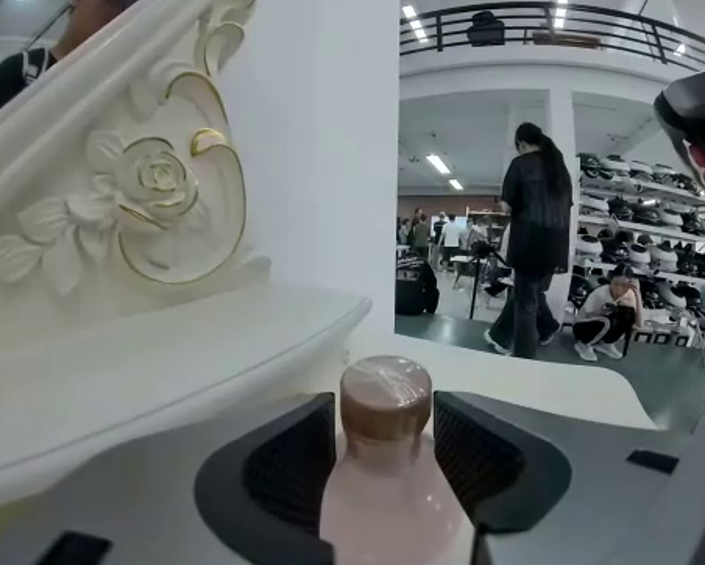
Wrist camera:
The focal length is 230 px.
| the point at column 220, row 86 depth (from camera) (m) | 0.18 |
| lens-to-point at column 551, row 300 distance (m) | 1.72 |
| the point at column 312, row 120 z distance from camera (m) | 0.31 |
